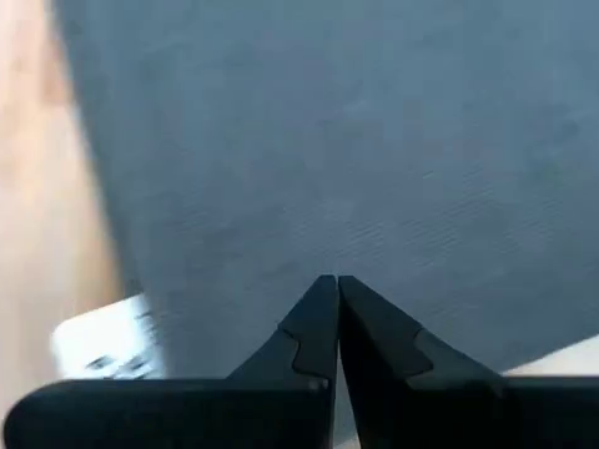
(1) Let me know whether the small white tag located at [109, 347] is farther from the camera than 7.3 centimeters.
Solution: Yes
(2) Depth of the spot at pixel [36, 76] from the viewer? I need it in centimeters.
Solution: Approximately 13.8 centimeters
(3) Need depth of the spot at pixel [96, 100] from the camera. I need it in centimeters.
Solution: Approximately 14.1 centimeters
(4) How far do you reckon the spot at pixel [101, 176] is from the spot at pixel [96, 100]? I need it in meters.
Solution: Approximately 0.027 meters
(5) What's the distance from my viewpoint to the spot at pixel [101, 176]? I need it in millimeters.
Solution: Approximately 137 millimeters
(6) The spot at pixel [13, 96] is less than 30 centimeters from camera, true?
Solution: Yes
